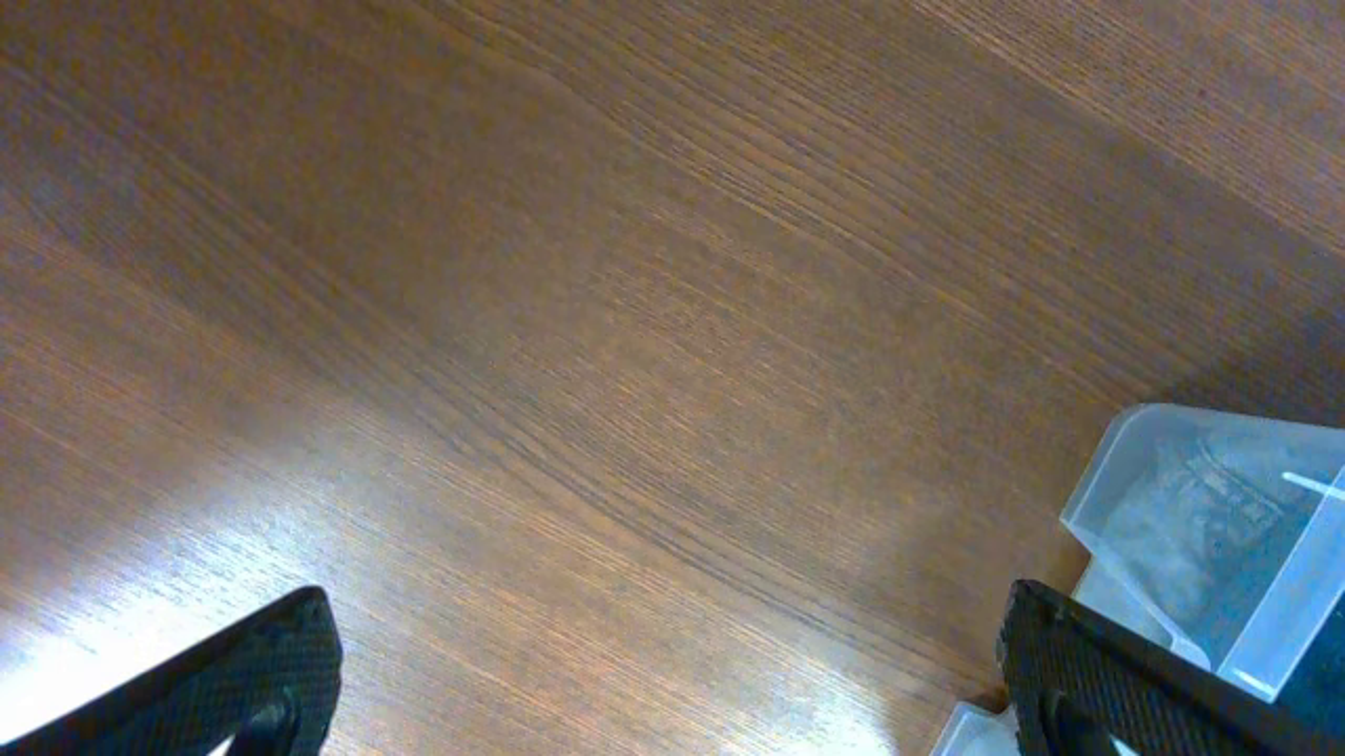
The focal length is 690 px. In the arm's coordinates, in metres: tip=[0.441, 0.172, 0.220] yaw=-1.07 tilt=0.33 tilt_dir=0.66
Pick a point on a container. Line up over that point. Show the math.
Container: at (1203, 515)
Where the gripper would land: (701, 388)
Gap right in the picture ≈ 0.186 m
Gap up in the picture ≈ -0.035 m
Picture right, in the arm's axes = (cos(yaw), sin(yaw)) = (cos(-1.07), sin(-1.07)) = (0.480, -0.877)
Picture up, in the arm's axes = (-sin(yaw), cos(yaw)) = (0.877, 0.480)
Move = gap right * picture right + gap up * picture up = 0.186 * (0.480, -0.877) + (-0.035) * (0.877, 0.480) = (0.059, -0.180) m
New position = tip + move = (0.441, 0.172) + (0.059, -0.180) = (0.500, -0.008) m
Distance to move = sqrt(0.059^2 + (-0.180)^2) = 0.189 m
Lined up before the move (within 0.02 m)? 0.189 >= 0.02, so no
